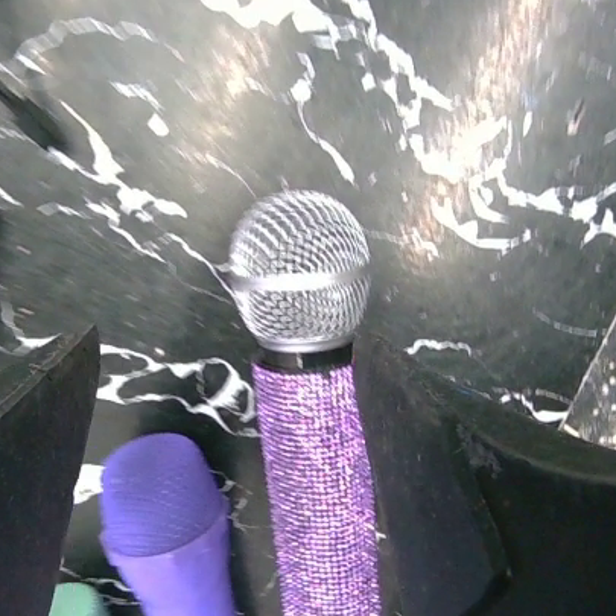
With respect to the gripper, is the green microphone located on the left or on the right? Tell me briefly.
Answer: My answer: left.
